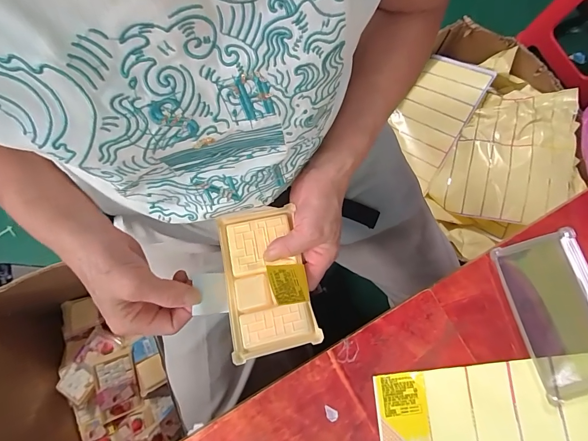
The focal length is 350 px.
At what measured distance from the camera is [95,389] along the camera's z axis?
721 millimetres

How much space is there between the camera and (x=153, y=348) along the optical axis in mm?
756

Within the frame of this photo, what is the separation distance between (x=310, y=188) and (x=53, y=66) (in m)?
0.202

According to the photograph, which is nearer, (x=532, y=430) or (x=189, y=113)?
(x=189, y=113)

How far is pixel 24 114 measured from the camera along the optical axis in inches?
7.32

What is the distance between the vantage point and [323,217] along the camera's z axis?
311mm

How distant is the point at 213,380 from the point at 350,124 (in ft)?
1.258

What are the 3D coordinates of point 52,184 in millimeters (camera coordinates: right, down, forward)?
(-206, -31, 318)

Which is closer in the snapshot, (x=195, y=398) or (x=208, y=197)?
(x=208, y=197)

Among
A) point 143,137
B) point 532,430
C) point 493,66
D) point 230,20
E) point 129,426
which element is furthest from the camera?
point 493,66

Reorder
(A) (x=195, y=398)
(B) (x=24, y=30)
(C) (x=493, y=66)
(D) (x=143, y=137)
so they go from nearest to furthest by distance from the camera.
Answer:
(B) (x=24, y=30) < (D) (x=143, y=137) < (A) (x=195, y=398) < (C) (x=493, y=66)

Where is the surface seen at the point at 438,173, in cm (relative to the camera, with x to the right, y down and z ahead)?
(34.2, -11.1, 79.1)

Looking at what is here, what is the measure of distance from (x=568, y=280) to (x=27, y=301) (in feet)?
3.111

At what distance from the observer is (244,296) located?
332mm

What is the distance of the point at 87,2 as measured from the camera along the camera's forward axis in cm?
16.2

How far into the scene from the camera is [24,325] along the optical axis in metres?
0.753

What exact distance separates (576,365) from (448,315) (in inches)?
5.00

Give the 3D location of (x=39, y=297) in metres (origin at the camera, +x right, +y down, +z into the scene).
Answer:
(-0.543, 0.165, 0.799)

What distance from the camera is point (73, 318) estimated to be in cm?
76.9

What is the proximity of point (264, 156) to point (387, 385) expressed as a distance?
0.746 feet

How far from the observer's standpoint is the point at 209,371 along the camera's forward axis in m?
0.478

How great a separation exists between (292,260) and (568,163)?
0.721 m
